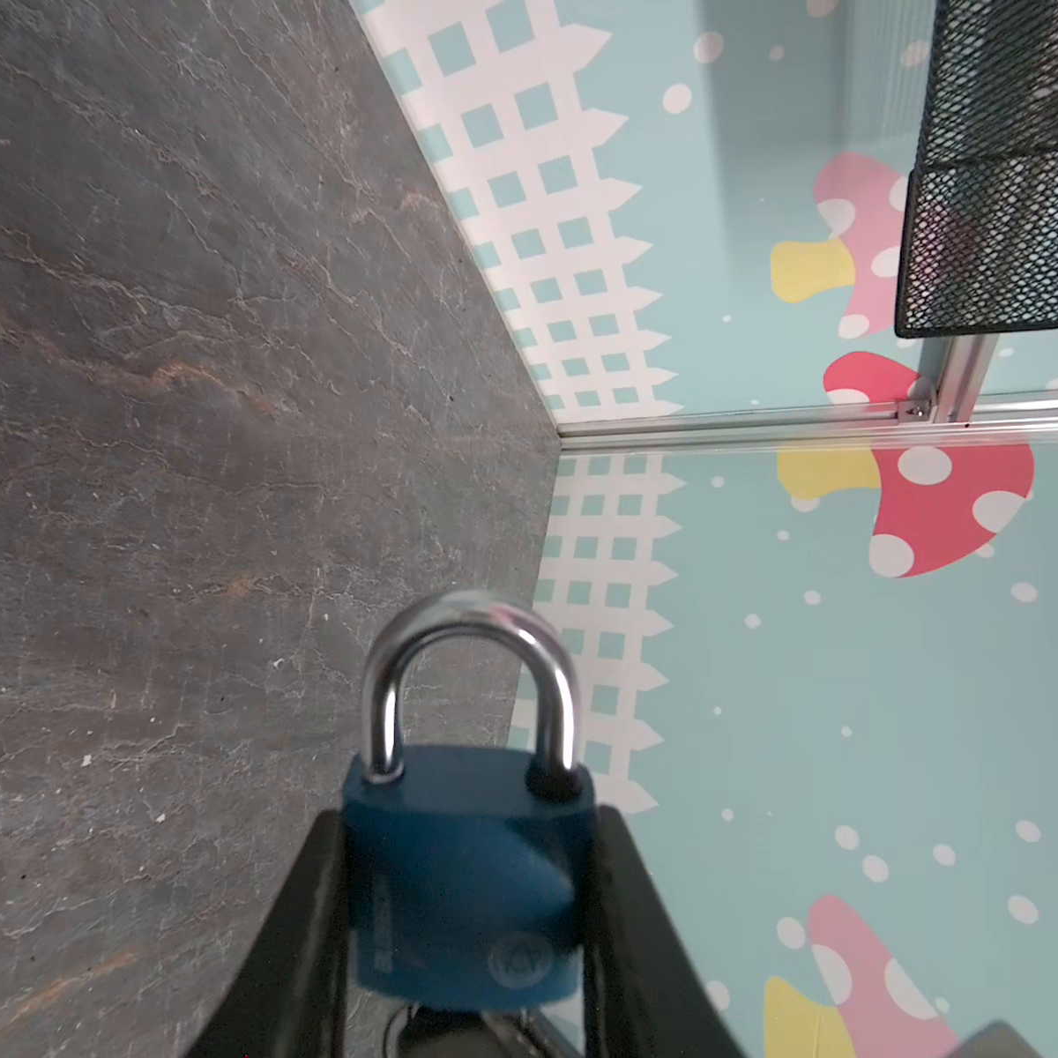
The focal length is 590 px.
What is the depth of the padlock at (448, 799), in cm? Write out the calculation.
True size ≈ 3.7 cm
Opposite edges: (343, 795), (594, 805)
Size in the image = sqrt((594 - 343)^2 + (805 - 795)^2) = 251 px
Distance from the camera = focal length * true size / size in the image = 590 * 3.7 / 251 = 8.7 cm
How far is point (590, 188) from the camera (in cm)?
54.3
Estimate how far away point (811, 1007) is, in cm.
49.7
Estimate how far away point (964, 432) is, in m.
0.638
